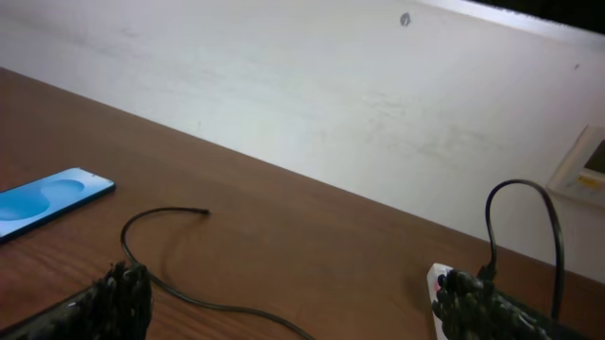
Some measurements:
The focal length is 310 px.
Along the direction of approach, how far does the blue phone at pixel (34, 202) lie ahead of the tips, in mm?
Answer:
235
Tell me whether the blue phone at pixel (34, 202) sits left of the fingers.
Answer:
Yes.
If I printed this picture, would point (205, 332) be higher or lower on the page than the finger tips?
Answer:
Lower.
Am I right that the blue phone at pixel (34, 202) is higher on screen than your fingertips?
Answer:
Yes.
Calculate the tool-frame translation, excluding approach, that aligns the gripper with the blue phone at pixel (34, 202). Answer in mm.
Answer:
left by 314, down by 113
